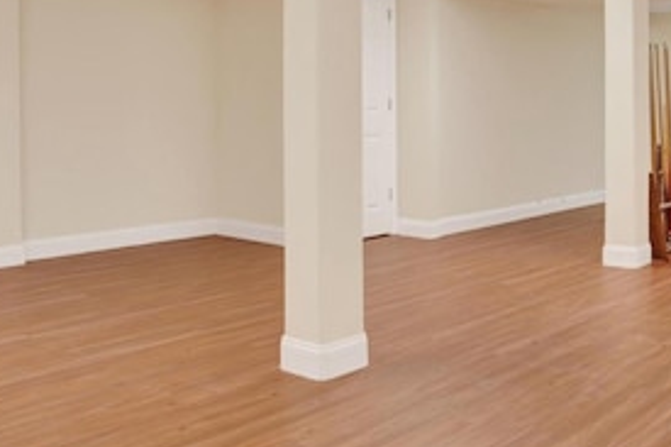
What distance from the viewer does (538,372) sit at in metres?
3.80

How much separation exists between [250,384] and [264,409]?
1.00 ft

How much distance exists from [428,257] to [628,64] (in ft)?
6.81

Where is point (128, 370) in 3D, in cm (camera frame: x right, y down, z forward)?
(-91, 63, 398)

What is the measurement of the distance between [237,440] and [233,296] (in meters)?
2.26

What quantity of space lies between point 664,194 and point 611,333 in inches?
103

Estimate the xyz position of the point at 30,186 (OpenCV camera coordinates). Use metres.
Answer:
(-2.28, -0.30, 6.60)

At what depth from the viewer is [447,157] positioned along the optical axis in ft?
24.8

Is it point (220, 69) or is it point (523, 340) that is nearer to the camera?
point (523, 340)

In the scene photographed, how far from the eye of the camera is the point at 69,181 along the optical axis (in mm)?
6824

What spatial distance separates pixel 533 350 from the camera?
163 inches

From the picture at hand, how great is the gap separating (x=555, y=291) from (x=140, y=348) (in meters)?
2.54

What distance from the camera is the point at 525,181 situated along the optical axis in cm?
859

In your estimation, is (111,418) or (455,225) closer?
(111,418)

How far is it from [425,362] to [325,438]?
961mm

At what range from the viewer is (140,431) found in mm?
3255

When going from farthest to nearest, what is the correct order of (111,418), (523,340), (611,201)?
(611,201)
(523,340)
(111,418)

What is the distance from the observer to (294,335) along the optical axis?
12.6 feet

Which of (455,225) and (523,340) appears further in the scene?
(455,225)

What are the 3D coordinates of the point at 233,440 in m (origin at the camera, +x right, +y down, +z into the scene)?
(-0.35, 0.74, 3.13)

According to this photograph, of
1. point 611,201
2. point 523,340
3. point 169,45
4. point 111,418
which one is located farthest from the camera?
point 169,45

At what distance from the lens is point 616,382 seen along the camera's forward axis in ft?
12.0

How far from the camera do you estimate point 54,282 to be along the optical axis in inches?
232
